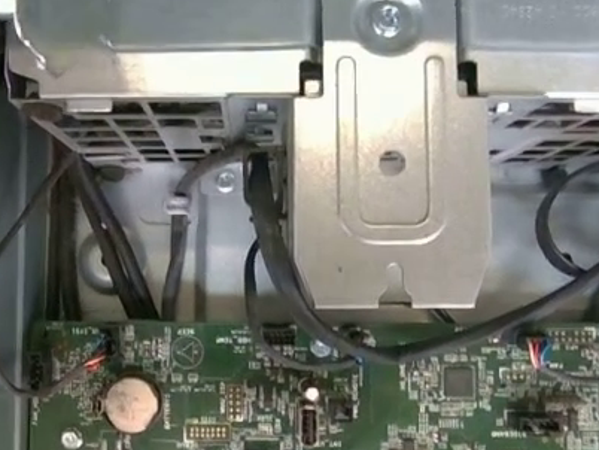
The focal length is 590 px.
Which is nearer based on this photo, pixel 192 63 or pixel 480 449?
pixel 192 63

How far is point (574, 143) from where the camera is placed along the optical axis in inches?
8.30

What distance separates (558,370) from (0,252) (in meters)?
0.205

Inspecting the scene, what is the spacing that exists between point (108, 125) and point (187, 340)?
3.44 inches

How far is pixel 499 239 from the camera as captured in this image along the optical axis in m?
0.249

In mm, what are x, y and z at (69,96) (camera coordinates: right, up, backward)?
(-59, 33, -146)

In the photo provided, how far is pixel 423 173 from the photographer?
150mm

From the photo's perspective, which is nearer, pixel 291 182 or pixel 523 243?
pixel 291 182

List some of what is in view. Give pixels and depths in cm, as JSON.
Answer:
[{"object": "coin battery", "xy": [128, 400], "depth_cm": 21.0}, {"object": "grey metal drive cage", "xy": [385, 133], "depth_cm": 15.0}, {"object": "green motherboard", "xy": [461, 403], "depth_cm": 22.7}]

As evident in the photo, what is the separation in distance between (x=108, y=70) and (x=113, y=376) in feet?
0.397

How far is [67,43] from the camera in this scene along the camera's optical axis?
143 mm

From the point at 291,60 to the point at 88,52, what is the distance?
0.051m

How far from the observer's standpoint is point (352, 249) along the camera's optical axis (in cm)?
14.6

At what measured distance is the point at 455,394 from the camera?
22.7 centimetres

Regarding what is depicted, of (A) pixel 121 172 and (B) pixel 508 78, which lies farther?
(A) pixel 121 172

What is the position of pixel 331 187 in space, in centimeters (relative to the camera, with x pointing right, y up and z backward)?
(0.7, 0.9, -14.7)

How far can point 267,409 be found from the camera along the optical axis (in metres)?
0.220

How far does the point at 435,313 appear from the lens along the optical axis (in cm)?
23.8
